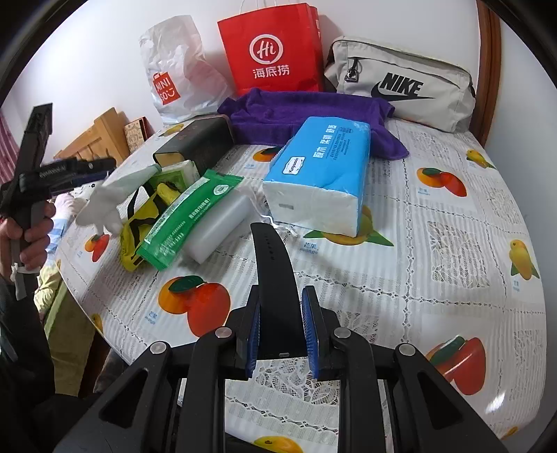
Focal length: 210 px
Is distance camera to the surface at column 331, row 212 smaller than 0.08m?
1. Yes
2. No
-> 2
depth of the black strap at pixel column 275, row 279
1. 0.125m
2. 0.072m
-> 1
